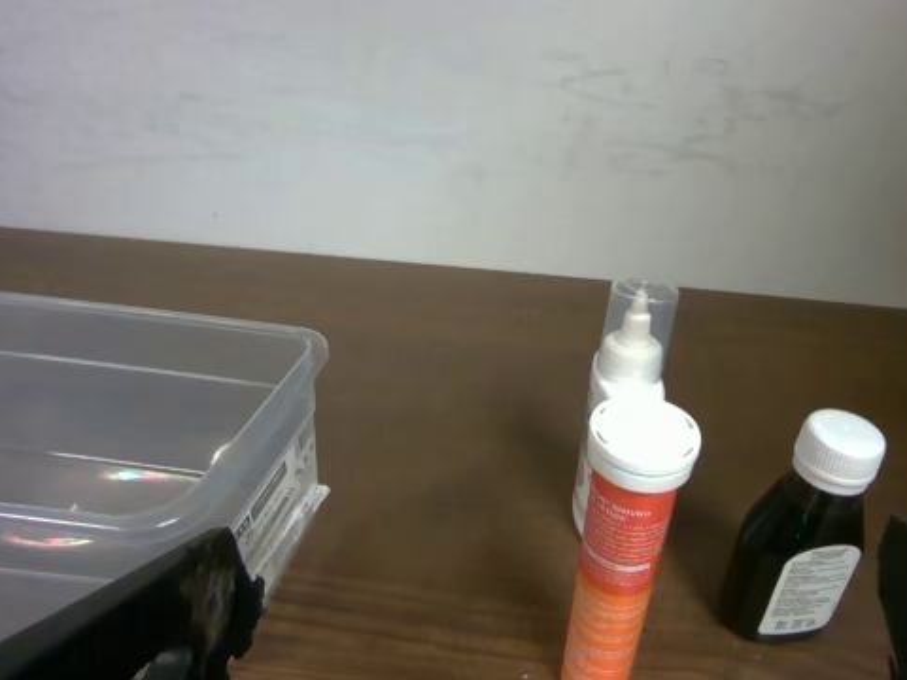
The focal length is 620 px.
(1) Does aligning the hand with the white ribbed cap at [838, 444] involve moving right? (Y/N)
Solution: Y
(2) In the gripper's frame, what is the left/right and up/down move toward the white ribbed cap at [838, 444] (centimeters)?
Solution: right 11.2 cm, down 6.0 cm
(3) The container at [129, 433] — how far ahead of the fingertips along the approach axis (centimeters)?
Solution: 20.6 cm
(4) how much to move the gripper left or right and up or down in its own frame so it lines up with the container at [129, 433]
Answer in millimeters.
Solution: left 223 mm, down 114 mm
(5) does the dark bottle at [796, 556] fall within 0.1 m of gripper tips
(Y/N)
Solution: N
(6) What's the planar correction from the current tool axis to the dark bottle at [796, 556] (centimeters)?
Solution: right 10.4 cm, down 11.2 cm
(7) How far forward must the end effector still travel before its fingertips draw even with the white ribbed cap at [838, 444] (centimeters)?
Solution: 12.0 cm
